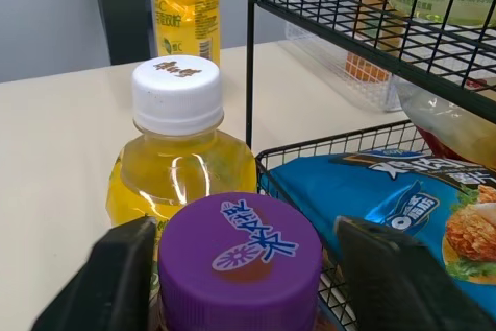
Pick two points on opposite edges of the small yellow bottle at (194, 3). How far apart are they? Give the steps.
True span ≈ 6.0 cm
Edges: (155, 5), (218, 2)
Span in pixels = √((218 - 155)² + (5 - 2)²) = 63 px
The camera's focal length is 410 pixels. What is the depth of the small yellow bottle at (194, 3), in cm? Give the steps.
Depth = focal length × true span / span in pixels = 410 × 6.0 / 63 = 39.0 cm
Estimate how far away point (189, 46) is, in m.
0.399
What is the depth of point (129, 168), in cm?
14.6
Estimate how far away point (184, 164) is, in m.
0.138
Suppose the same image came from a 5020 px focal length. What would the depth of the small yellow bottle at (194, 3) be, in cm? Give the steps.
Depth = focal length × true span / span in pixels = 5020 × 6.0 / 63 = 478.1 cm
